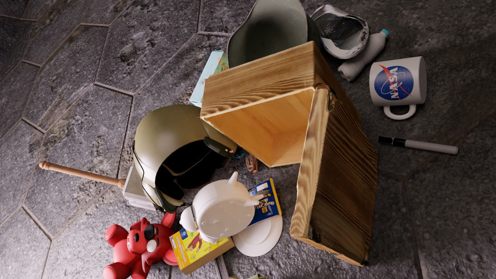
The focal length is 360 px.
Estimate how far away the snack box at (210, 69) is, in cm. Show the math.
Edge pixels: (224, 51), (196, 106)
Physical size ≈ 17.9 cm
Size in pixels = √((224 - 196)² + (106 - 51)²) = 62 px
Depth = focal length × physical size / size in pixels = 360 × 17.9 / 62 = 103.9 cm
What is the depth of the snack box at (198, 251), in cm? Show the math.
Edge pixels: (179, 268), (231, 237)
Physical size ≈ 14.0 cm
Size in pixels = √((231 - 179)² + (268 - 237)²) = 61 px
Depth = focal length × physical size / size in pixels = 360 × 14.0 / 61 = 82.6 cm
